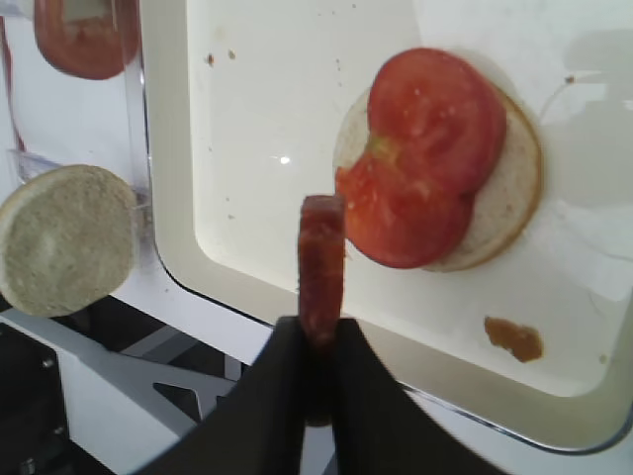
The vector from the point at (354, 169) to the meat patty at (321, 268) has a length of four inches.
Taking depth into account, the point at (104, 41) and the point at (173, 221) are four inches apart.
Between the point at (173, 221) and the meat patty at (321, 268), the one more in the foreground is the meat patty at (321, 268).
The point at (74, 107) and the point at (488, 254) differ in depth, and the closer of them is the point at (488, 254).
